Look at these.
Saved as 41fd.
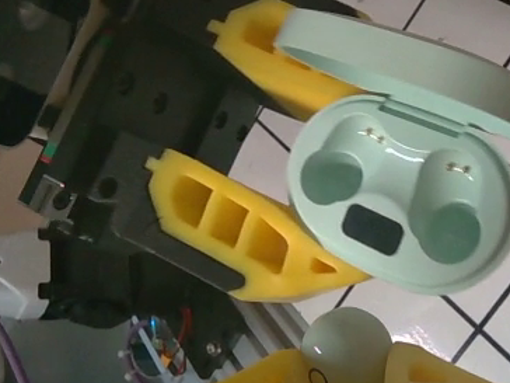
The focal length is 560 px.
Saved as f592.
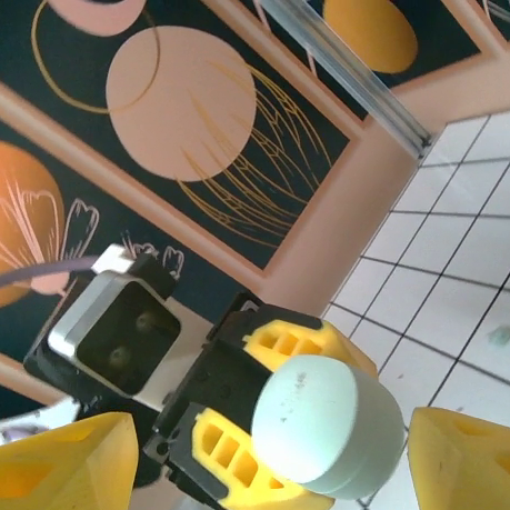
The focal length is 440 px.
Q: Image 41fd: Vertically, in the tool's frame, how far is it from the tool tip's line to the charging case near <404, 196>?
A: 1.1 cm up
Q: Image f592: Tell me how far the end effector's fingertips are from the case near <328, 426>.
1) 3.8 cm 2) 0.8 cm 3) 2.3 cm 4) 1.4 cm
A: 1
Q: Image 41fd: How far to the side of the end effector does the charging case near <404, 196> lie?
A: 1.4 cm to the right
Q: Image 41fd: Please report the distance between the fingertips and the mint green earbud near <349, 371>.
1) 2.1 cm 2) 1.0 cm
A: 2
